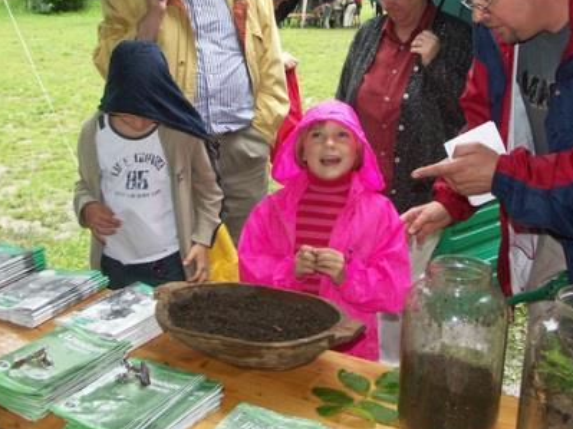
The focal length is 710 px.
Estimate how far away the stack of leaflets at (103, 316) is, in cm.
173.2
